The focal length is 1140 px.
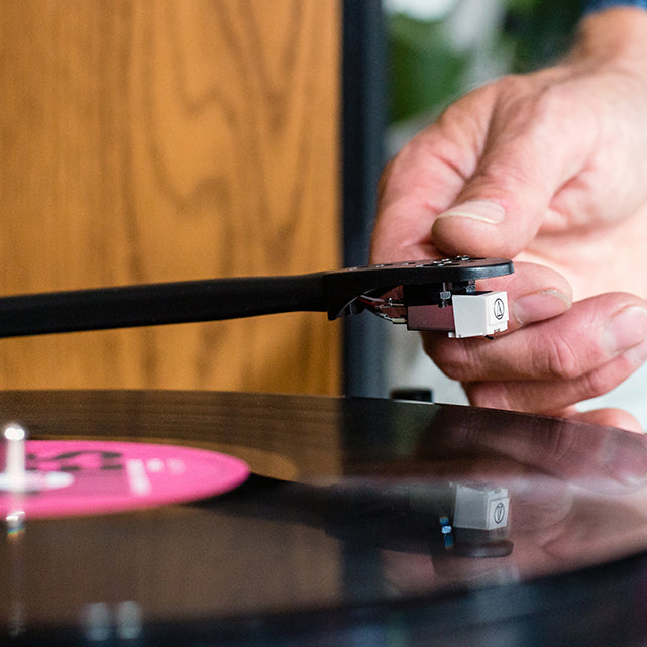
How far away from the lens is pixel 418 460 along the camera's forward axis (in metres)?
0.38

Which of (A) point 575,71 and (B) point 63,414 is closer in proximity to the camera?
(B) point 63,414

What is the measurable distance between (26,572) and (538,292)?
0.36 meters

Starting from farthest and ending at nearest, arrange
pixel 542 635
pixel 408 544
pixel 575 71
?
pixel 575 71 → pixel 408 544 → pixel 542 635

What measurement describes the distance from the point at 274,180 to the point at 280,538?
59 centimetres

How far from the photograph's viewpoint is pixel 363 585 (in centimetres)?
23

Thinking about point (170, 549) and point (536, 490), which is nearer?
point (170, 549)

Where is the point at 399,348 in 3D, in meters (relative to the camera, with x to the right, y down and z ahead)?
(0.07, 0.02, 1.10)

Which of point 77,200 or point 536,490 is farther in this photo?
point 77,200

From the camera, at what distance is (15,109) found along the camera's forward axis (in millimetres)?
854

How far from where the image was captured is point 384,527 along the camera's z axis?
292 mm

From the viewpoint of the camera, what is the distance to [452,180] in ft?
2.30

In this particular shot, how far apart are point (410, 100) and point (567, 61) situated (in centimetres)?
35

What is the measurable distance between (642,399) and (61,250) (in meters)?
0.54

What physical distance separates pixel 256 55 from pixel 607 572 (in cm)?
66

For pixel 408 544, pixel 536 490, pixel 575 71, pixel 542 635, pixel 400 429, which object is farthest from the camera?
pixel 575 71

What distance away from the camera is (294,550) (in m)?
0.27

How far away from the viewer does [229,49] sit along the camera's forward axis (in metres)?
0.85

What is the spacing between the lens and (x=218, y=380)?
0.87 m

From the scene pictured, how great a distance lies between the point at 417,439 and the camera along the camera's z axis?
1.41 feet

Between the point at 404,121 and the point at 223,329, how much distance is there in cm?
46

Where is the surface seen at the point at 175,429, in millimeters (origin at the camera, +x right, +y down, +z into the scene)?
(-61, 44, 475)

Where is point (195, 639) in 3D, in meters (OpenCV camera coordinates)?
(-0.02, 0.06, 0.20)
